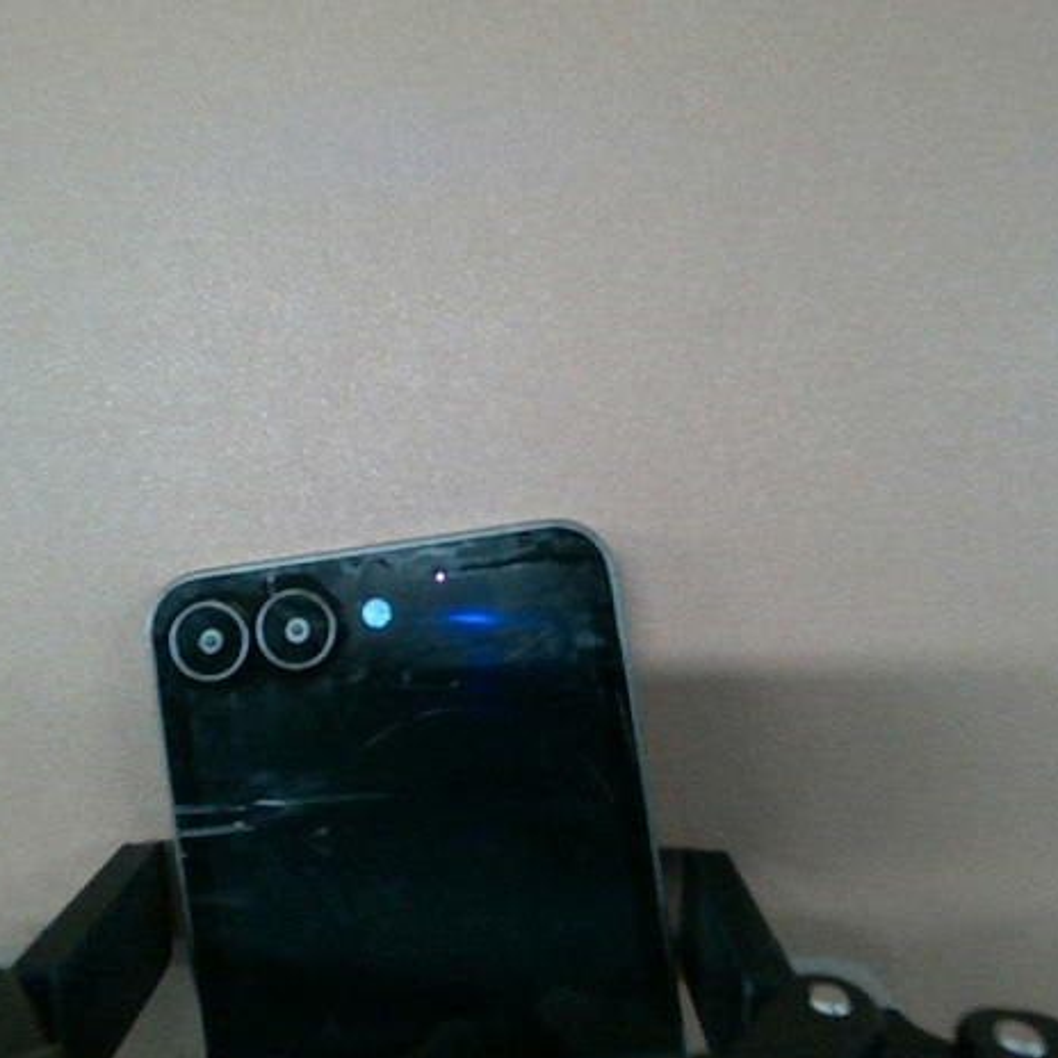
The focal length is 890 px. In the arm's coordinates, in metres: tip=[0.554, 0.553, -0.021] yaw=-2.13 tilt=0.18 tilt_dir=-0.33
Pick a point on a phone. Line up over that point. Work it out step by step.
Phone: at (422, 888)
Going straight down, the gripper lands at: (433, 871)
Error right in the picture ≈ 0.001 m
Error up in the picture ≈ 0.008 m
Picture right, in the arm's axes = (cos(yaw), sin(yaw)) = (cos(-2.13), sin(-2.13)) = (-0.531, -0.848)
Picture up, in the arm's axes = (-sin(yaw), cos(yaw)) = (0.848, -0.531)
Move = error right · picture right + error up · picture up = 0.001 · (-0.531, -0.848) + 0.008 · (0.848, -0.531) = (0.006, -0.005) m
New position = tip + move = (0.554, 0.553) + (0.006, -0.005) = (0.560, 0.548) m
Distance to move = √(0.006² + (-0.005)²) = 0.008 m
Lined up already (within 0.02 m)? 0.008 < 0.02, so yes
